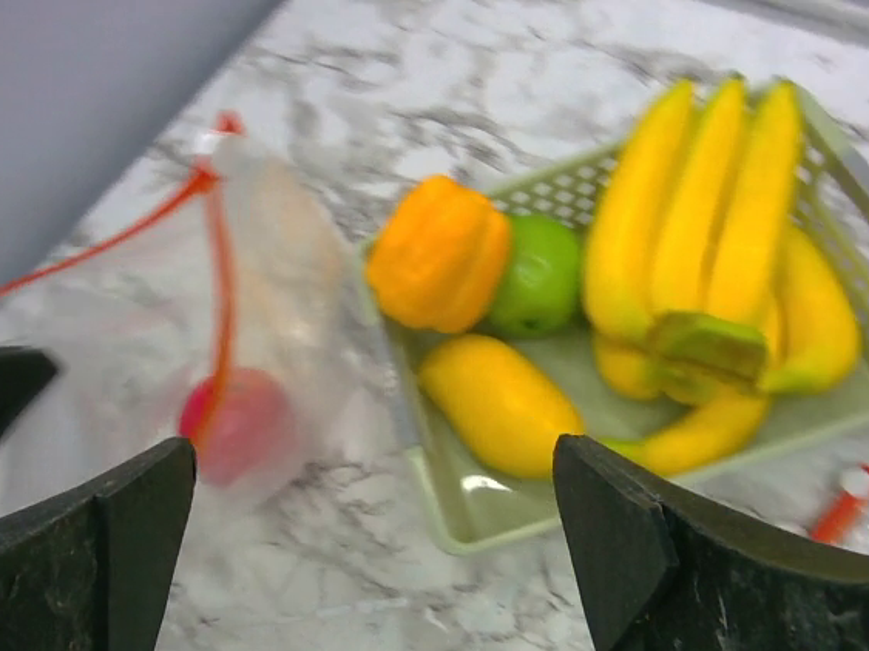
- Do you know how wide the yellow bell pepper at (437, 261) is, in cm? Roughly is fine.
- 7 centimeters
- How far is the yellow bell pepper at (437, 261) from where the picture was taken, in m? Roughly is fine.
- 0.33 meters
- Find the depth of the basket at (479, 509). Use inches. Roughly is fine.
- 15 inches
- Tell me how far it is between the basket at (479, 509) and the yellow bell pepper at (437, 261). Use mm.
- 163 millimeters
